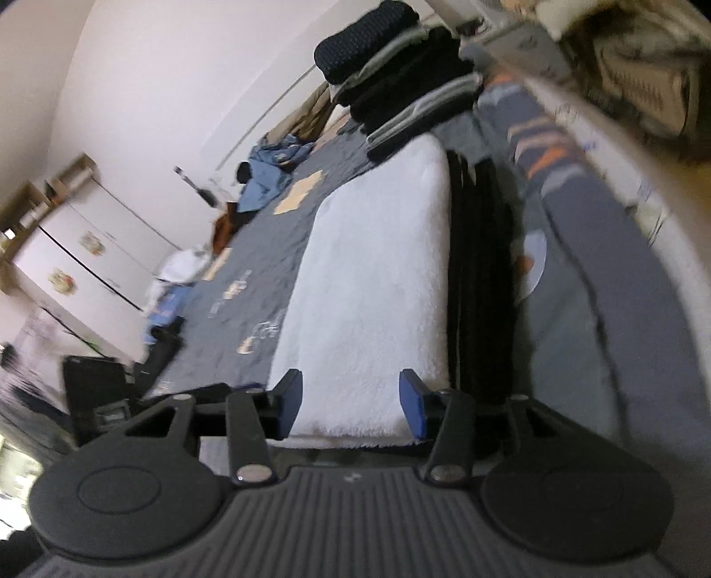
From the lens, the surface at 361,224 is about 32.1 cm away.
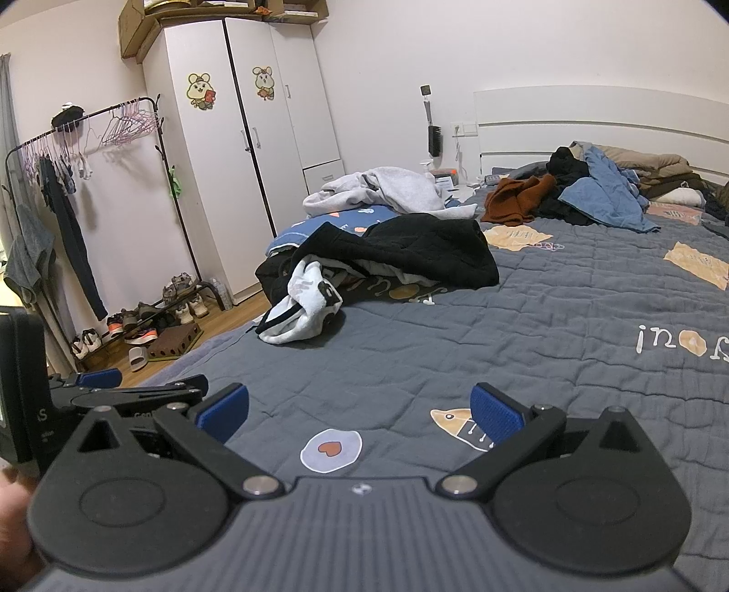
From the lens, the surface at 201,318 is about 185.8 cm away.
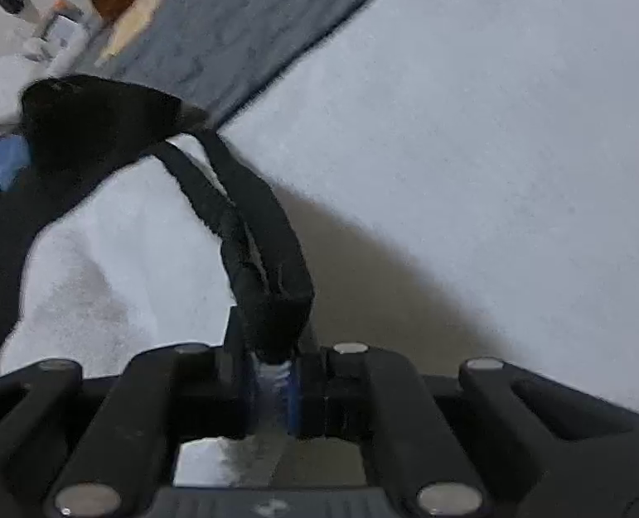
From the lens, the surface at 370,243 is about 21.4 cm away.
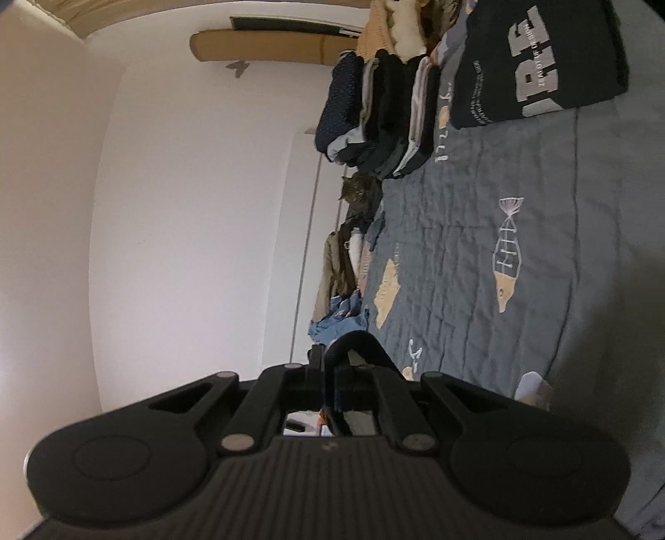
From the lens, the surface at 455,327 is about 41.5 cm away.
